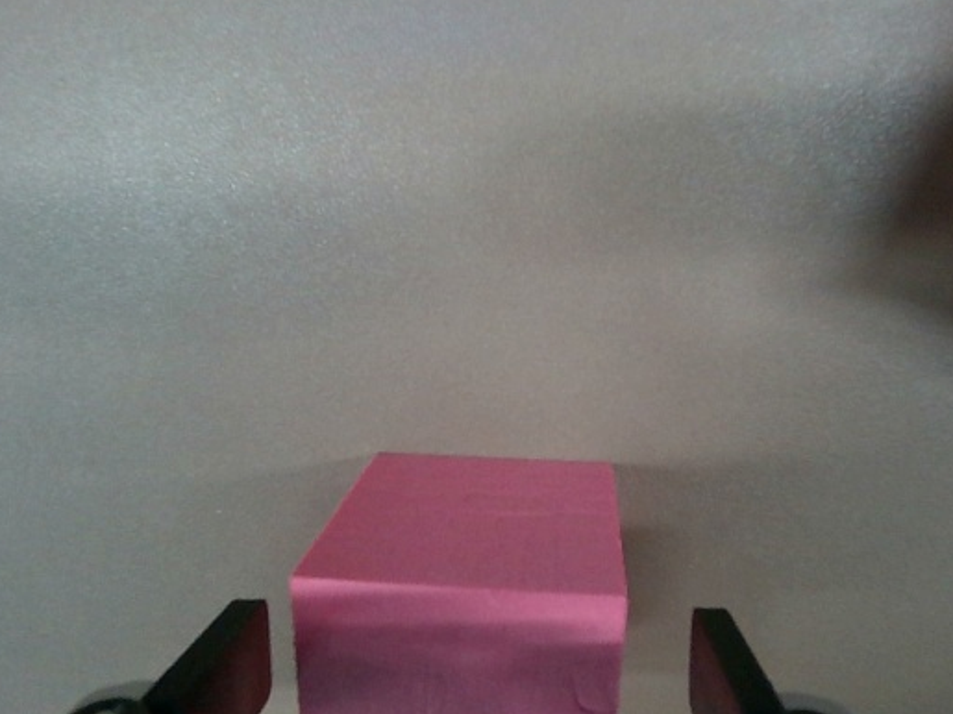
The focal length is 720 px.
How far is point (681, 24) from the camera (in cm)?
15.0
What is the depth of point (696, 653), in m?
0.14
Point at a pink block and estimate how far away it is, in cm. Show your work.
Location: (459, 589)
Opposite edges: (297, 630), (624, 630)
Size in pixels = 624 - 297 = 327 px
True size ≈ 5.8 cm
Distance = focal length × true size / size in pixels = 720 × 5.8 / 327 = 12.8 cm
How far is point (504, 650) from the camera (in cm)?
12.5
